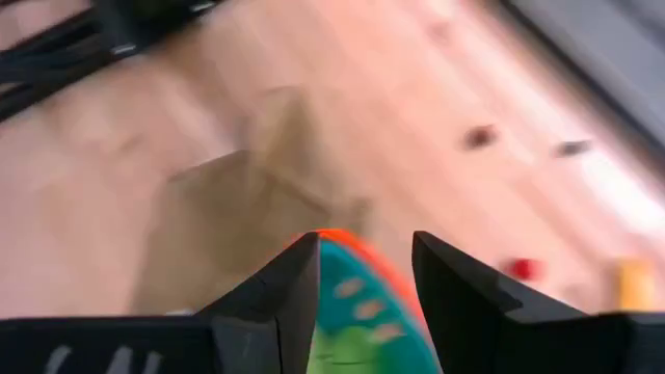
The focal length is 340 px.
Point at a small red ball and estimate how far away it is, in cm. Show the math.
Pixel: (525, 269)
Endpoints: (509, 269), (539, 269)
Span in pixels = 539 - 509 = 30 px
True span ~ 3.1 cm
Depth = focal length * true span / span in pixels = 340 * 3.1 / 30 = 35.1 cm
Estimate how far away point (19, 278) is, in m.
0.342
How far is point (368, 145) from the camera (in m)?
0.377
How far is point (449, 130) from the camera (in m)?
0.381
